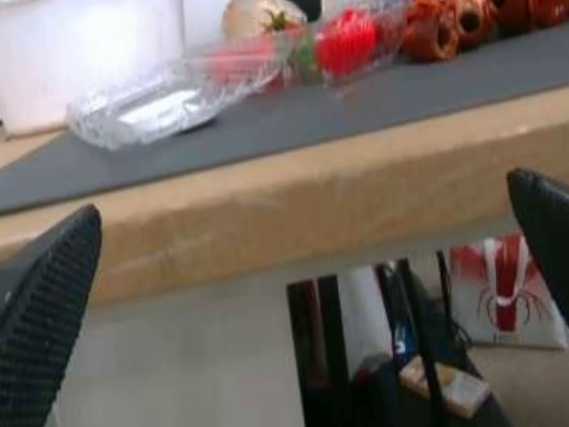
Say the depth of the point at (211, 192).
Approximately 16.3 cm

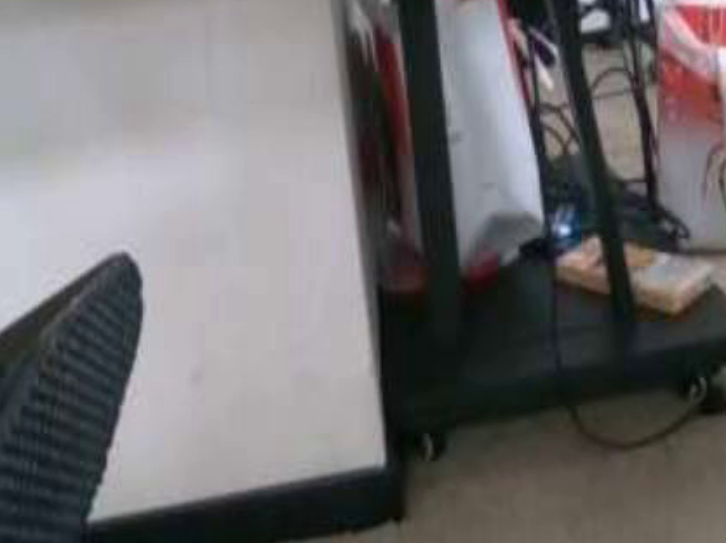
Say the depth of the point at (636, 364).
Approximately 93.6 cm

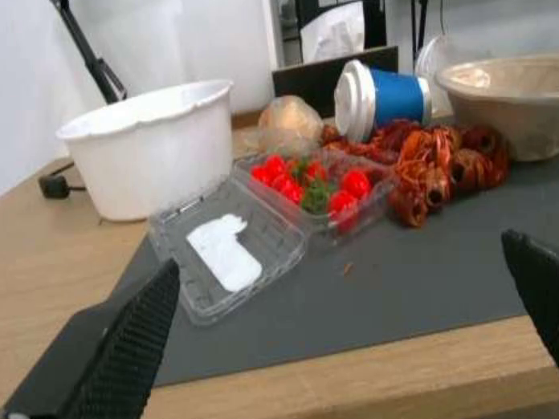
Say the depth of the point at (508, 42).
Approximately 277.3 cm

